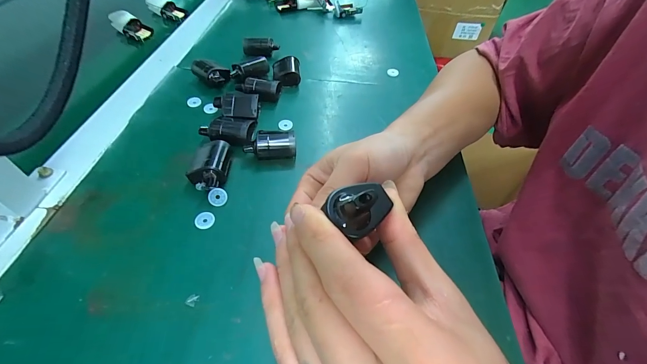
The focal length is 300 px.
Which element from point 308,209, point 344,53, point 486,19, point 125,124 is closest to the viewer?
point 308,209

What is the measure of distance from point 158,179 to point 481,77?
1.145ft

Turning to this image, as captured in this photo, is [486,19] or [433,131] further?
[486,19]

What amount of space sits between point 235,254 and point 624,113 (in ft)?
1.028

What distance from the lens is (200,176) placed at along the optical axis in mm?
284

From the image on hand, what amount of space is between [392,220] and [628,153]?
19.6cm

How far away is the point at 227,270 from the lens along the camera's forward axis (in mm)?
241

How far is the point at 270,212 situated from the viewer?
28.5cm

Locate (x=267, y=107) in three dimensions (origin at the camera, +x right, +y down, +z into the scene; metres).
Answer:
(-0.072, -0.097, 0.386)

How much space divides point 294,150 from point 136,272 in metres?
0.177

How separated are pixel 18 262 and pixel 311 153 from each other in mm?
268

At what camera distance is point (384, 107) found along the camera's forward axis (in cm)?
39.0

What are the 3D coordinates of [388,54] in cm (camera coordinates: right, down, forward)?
(10.7, -21.1, 49.2)

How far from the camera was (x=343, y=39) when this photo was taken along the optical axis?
52.5 cm

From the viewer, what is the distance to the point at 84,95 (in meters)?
0.608

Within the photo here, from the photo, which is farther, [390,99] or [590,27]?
[390,99]

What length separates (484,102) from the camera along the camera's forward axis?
1.011ft

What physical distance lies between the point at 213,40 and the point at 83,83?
11.94 inches

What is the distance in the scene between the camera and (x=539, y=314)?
0.909 ft

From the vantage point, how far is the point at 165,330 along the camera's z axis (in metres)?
0.211

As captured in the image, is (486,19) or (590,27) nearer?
(590,27)

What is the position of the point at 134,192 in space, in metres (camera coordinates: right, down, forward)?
(-0.183, 0.010, 0.288)

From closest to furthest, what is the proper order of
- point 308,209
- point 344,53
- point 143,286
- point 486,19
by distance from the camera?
1. point 308,209
2. point 143,286
3. point 344,53
4. point 486,19
